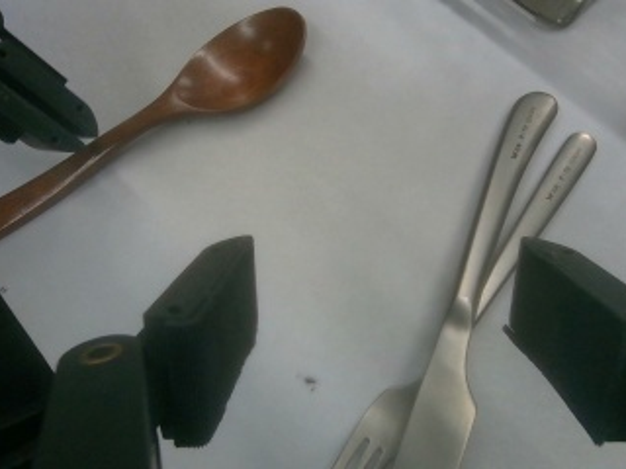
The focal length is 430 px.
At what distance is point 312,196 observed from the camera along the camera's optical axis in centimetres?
18.7

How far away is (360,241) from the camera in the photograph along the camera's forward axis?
179 millimetres

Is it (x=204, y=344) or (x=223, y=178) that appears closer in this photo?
(x=204, y=344)

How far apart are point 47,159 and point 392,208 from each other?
162 millimetres

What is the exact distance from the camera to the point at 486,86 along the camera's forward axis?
192 millimetres

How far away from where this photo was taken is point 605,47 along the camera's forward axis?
0.622 ft

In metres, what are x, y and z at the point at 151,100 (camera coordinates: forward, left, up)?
(0.211, 0.077, 0.065)

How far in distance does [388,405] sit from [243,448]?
57 millimetres

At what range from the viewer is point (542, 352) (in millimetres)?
80

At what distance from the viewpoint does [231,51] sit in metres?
0.189

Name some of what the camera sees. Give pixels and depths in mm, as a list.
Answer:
- metal fork (544, 206): 172 mm
- metal knife (484, 235): 168 mm

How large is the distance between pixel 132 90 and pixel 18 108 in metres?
0.065

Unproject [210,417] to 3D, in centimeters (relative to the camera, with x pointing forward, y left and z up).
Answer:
(7.3, 1.7, -3.1)

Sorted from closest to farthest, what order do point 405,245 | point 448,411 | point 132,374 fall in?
1. point 132,374
2. point 448,411
3. point 405,245

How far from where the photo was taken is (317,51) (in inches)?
8.17

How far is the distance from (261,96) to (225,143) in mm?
27

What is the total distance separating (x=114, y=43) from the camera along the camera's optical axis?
0.223 m

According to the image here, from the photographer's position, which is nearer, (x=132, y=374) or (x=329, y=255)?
(x=132, y=374)
